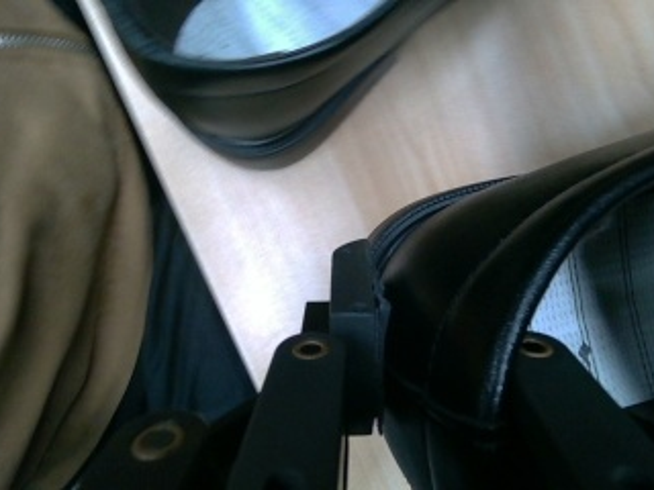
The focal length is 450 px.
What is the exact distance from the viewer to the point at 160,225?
290 mm

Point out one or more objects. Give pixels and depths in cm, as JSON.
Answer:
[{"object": "tan sleeve", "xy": [17, 254], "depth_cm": 22.8}]

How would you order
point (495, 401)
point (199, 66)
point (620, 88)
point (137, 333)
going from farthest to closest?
1. point (137, 333)
2. point (620, 88)
3. point (199, 66)
4. point (495, 401)

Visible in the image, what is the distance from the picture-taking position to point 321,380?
0.217 feet

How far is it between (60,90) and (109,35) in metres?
0.05

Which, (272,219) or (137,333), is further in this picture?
(137,333)

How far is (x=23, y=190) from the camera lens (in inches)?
9.17

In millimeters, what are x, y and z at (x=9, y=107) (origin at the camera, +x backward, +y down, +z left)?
(-237, -71, 162)

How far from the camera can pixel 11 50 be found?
0.801ft

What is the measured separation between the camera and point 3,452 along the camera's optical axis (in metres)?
0.24

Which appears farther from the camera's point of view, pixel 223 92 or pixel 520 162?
pixel 520 162

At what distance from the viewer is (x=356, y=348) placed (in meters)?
0.08

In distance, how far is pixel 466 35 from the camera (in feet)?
0.66

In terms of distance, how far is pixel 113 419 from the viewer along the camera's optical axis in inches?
12.11

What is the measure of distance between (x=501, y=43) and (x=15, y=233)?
0.25m

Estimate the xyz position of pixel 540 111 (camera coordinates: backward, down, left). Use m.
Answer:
(-0.201, -0.063, -0.100)

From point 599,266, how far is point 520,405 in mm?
159

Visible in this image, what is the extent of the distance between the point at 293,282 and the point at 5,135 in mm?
163
